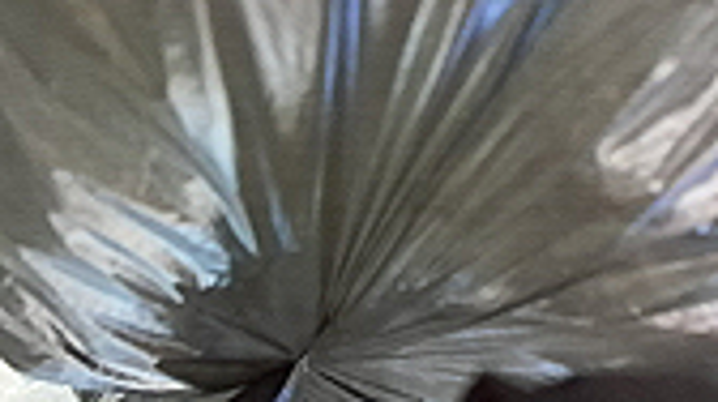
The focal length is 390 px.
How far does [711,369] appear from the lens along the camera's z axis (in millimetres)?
133

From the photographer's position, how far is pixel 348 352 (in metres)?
0.149

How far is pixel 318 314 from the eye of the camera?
0.142 m

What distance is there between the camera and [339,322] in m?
0.143

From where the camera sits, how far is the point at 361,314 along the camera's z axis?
14.0 cm

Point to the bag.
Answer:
(429,194)

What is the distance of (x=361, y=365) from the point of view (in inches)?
5.94

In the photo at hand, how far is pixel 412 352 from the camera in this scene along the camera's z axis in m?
0.144

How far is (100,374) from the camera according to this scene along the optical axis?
0.154 meters
